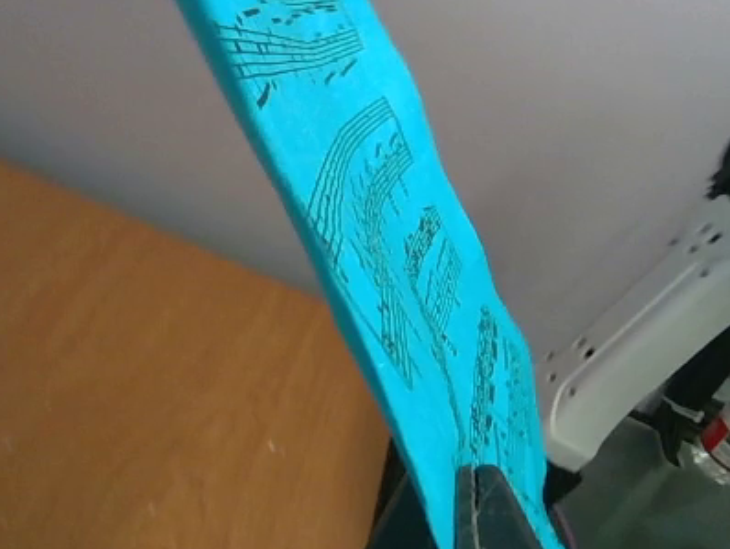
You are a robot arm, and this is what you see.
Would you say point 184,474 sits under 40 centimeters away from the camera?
no

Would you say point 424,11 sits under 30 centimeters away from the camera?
no

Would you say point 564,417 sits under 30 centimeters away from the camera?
no

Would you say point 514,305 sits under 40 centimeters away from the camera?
no

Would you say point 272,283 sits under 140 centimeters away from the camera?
yes

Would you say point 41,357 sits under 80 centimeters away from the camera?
yes

